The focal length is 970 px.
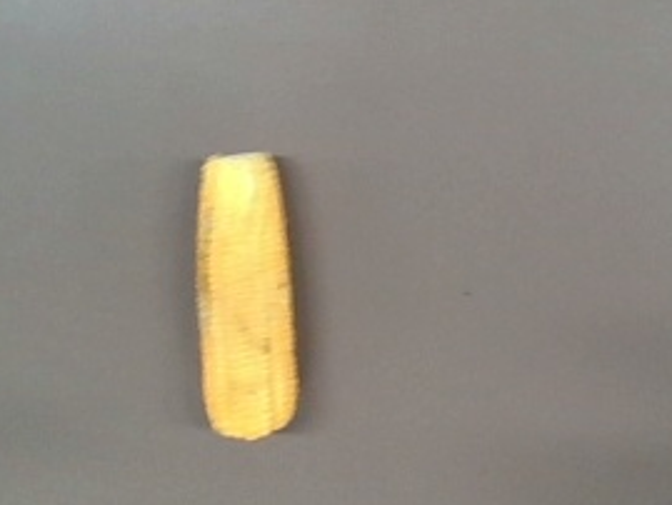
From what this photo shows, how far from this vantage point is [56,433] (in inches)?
22.97

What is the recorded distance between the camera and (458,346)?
21.74 inches

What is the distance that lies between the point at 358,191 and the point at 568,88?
12.8 cm

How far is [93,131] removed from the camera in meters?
0.551

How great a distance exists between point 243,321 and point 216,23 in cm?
16.2

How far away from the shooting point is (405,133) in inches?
21.05

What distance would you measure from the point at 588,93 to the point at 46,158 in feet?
0.996

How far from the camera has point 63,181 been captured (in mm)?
557

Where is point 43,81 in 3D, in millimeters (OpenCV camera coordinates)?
(-161, -94, 548)

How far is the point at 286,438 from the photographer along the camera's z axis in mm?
571

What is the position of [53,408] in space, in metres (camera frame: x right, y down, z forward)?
(-0.166, 0.092, 0.581)

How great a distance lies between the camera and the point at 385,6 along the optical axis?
524 millimetres

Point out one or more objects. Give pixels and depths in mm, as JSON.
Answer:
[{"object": "corn", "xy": [248, 293], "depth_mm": 515}]

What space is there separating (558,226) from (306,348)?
0.160 metres

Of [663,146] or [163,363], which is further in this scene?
[163,363]

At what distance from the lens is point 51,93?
0.549m

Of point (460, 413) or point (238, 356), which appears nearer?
point (238, 356)
